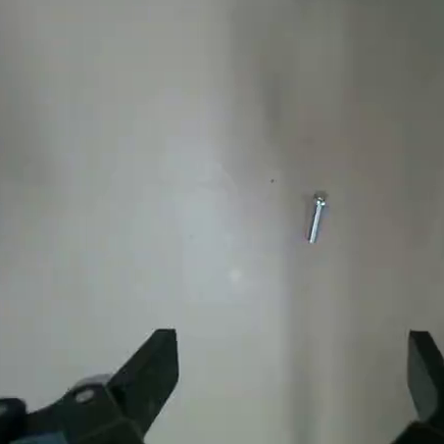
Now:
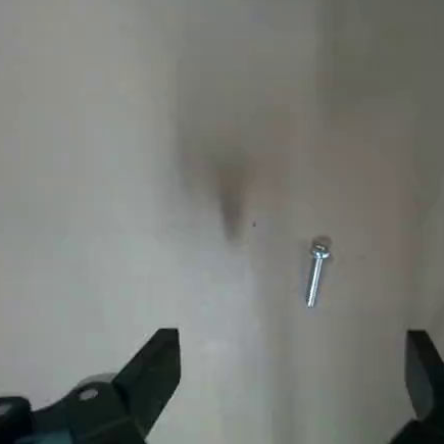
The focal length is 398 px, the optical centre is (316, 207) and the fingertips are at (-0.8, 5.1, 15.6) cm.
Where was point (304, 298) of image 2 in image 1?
[306, 237]
